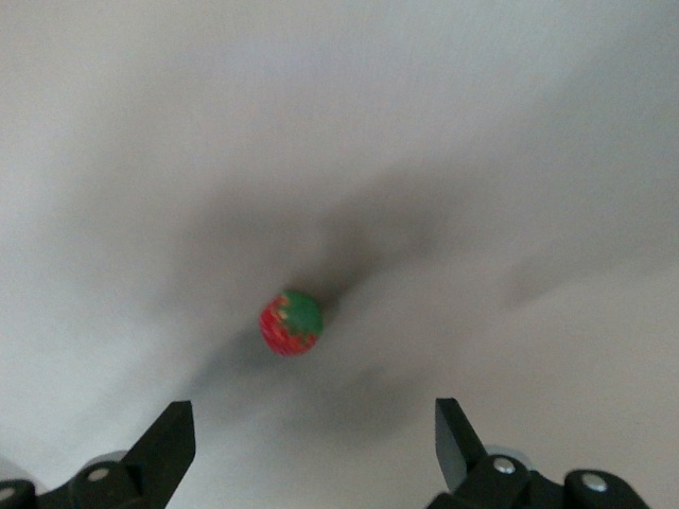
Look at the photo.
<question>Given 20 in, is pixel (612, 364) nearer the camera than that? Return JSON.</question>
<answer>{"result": true}</answer>
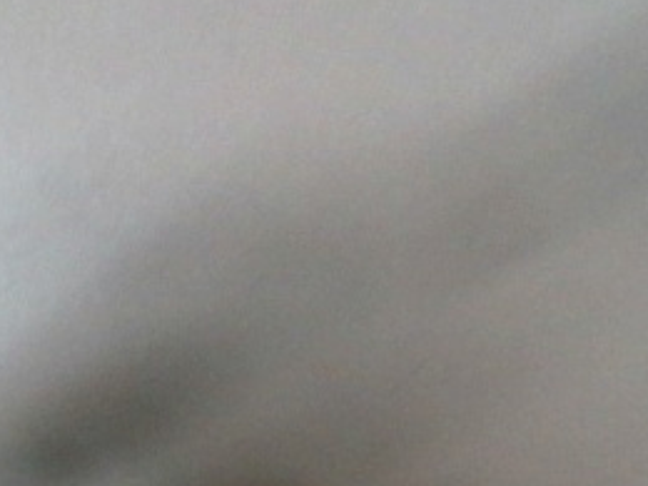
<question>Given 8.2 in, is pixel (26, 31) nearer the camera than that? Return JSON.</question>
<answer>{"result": false}</answer>
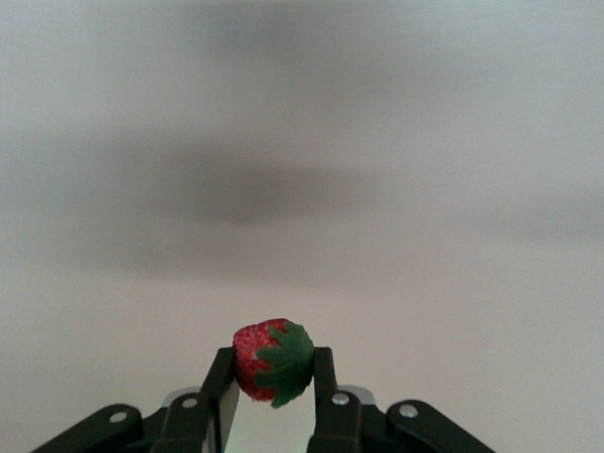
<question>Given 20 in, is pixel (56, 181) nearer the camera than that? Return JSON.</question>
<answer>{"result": true}</answer>
